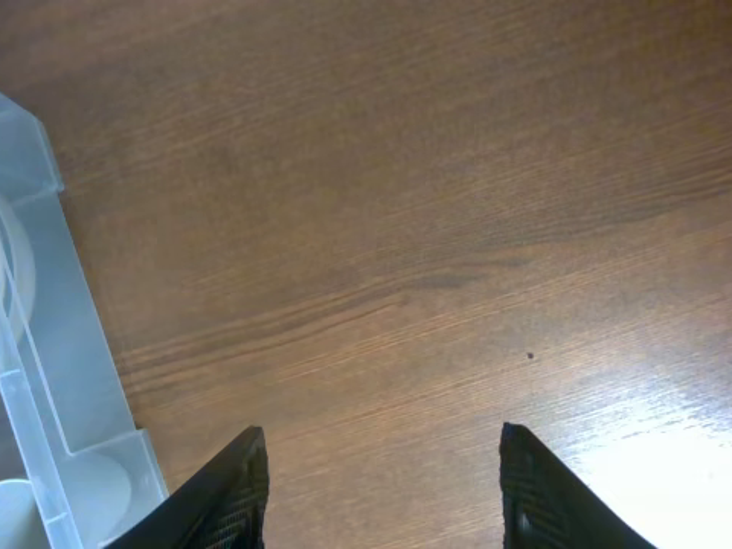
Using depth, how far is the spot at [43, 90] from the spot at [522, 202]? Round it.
About 16 inches.
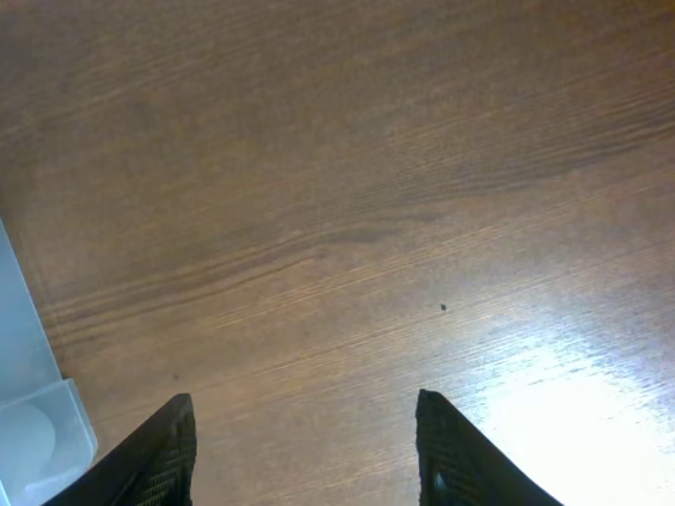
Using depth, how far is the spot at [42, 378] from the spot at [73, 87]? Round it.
About 9 inches.
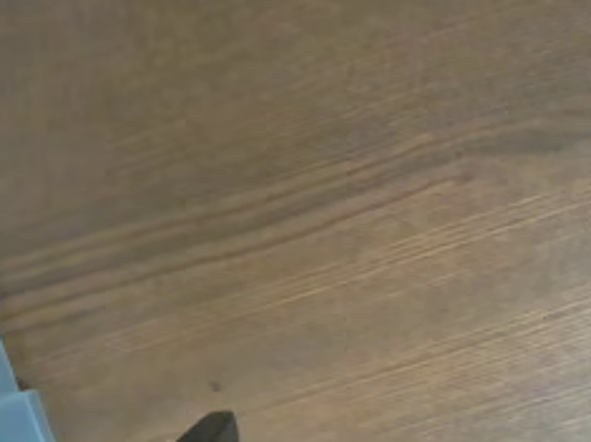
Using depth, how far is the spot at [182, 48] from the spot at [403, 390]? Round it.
About 7 inches.
